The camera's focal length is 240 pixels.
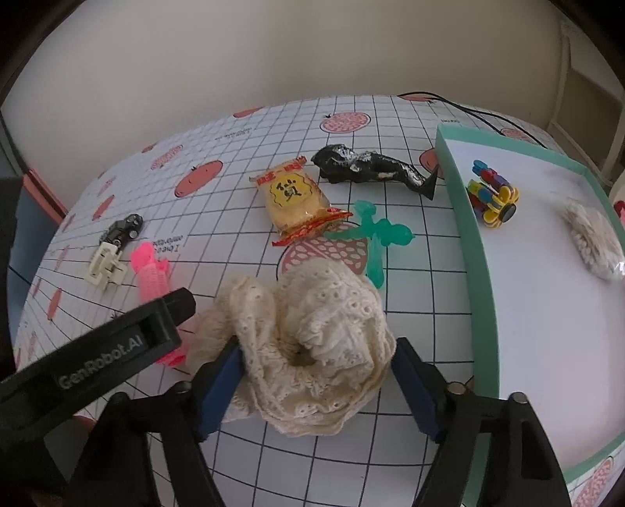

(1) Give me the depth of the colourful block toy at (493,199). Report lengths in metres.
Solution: 0.123 meters.
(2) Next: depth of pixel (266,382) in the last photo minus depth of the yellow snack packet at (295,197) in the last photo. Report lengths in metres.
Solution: -0.063 meters.
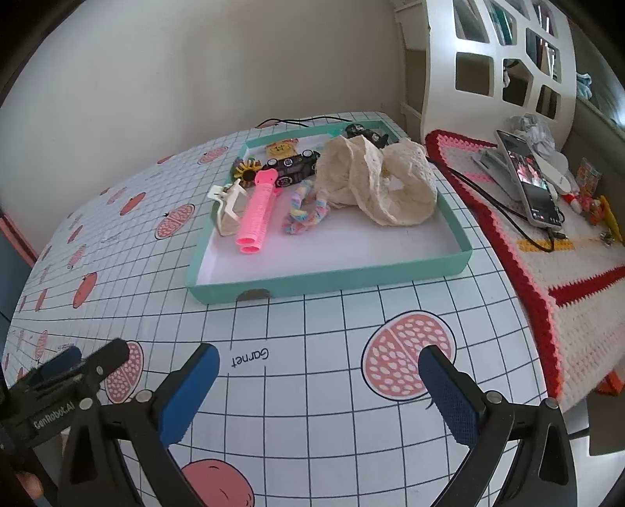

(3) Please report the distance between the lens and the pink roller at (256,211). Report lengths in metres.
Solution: 0.225 meters.
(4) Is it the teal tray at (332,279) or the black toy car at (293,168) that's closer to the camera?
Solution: The teal tray.
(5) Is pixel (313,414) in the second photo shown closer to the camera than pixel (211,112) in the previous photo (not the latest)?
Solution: Yes.
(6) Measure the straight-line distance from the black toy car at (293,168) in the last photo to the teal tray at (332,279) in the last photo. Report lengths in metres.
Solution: 0.163 meters.
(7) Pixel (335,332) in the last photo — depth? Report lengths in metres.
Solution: 0.171 meters.
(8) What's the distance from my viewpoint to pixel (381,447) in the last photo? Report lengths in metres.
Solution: 0.119 meters.
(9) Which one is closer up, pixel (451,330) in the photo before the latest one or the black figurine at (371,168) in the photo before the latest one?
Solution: Pixel (451,330) in the photo before the latest one.
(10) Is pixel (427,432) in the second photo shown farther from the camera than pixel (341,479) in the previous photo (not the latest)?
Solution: Yes.
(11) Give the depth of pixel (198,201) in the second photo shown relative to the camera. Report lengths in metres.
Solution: 0.314 meters.
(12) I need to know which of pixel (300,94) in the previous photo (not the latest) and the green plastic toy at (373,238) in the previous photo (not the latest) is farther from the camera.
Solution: Pixel (300,94) in the previous photo (not the latest).
